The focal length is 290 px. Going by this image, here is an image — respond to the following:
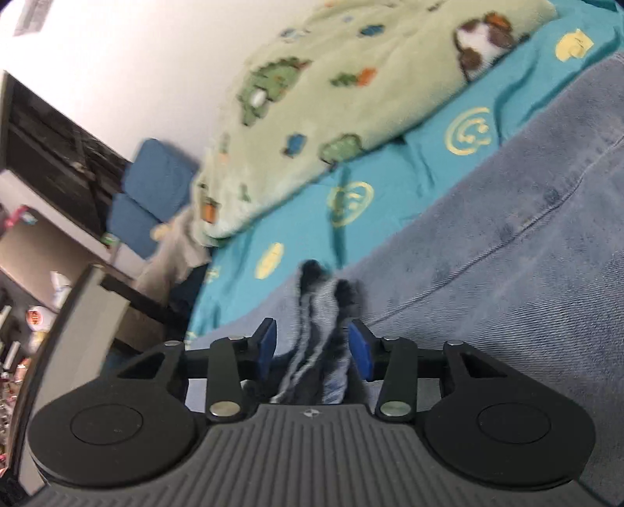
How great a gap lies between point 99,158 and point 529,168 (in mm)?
1822

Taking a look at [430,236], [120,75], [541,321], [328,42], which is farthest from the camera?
[120,75]

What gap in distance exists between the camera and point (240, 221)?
61.0cm

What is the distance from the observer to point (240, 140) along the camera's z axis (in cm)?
56.9

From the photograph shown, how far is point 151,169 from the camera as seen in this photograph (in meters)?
1.129

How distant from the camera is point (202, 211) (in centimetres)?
68.2

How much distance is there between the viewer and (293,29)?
2.341ft

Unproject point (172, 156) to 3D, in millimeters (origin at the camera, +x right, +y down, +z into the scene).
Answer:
(-613, -418, 1110)

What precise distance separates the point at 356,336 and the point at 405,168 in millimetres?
276

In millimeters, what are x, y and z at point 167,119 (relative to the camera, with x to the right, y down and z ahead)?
(-632, -573, 1047)

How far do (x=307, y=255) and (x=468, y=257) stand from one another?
0.728 ft

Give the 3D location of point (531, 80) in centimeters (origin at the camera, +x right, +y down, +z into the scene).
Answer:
(22.2, -17.7, 19.4)

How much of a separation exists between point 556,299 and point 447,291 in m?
0.082

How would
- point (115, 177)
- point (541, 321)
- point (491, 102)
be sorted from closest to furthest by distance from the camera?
point (541, 321), point (491, 102), point (115, 177)

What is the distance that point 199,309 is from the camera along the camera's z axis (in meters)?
0.620

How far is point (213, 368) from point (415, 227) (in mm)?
173

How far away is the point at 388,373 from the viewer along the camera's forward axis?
72mm

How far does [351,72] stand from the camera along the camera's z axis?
41.0cm

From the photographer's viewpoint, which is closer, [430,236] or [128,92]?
[430,236]

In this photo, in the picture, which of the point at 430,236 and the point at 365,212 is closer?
the point at 430,236

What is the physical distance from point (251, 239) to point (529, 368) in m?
0.546

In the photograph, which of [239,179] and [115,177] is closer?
[239,179]

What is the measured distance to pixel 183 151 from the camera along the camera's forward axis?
115.3cm
